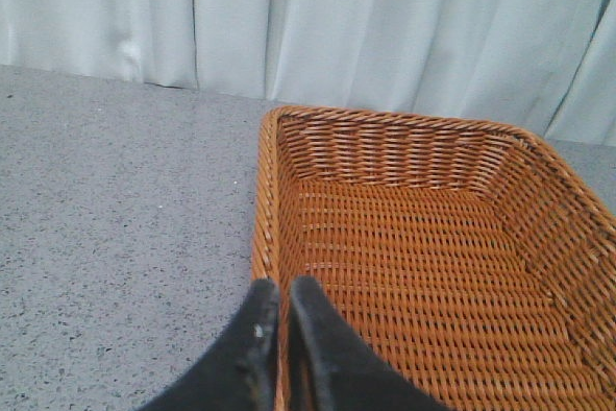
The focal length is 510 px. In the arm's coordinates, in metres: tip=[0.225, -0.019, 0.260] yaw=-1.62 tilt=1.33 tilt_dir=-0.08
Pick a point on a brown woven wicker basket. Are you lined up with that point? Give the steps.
Brown woven wicker basket: at (452, 237)
Going straight down, the gripper lands: below the image
Gap right in the image ≈ 0.158 m
Gap up in the image ≈ 0.236 m
Image right, in the arm's axes = (cos(yaw), sin(yaw)) = (cos(-1.62), sin(-1.62)) = (-0.049, -0.999)
Image up, in the arm's axes = (-sin(yaw), cos(yaw)) = (0.999, -0.049)
Move = gap right × image right + gap up × image up = 0.158 × (-0.049, -0.999) + 0.236 × (0.999, -0.049) = (0.228, -0.169) m
New position = tip + move = (0.225, -0.019) + (0.228, -0.169) = (0.453, -0.188) m
Length of the move = √(0.228² + (-0.169)²) = 0.284 m
Lined up (within 0.02 m)? 0.284 ≥ 0.02, so no
